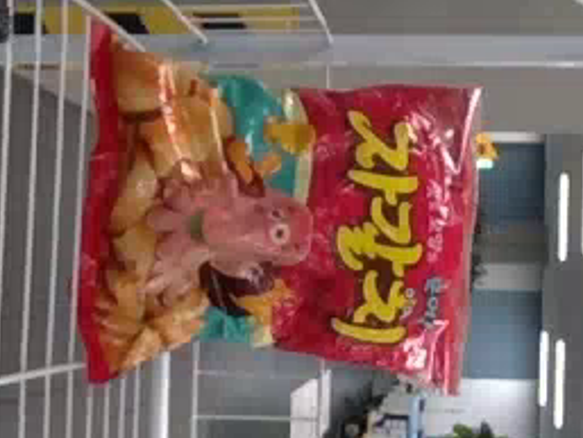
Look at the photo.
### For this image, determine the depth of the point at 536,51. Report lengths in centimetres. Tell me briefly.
I'd estimate 51.4cm.

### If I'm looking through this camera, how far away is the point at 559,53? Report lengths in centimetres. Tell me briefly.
The camera is 51.4cm from the point at 559,53.

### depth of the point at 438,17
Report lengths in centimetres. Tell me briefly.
It's 154.4cm away.

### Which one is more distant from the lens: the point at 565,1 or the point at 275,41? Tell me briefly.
The point at 565,1.

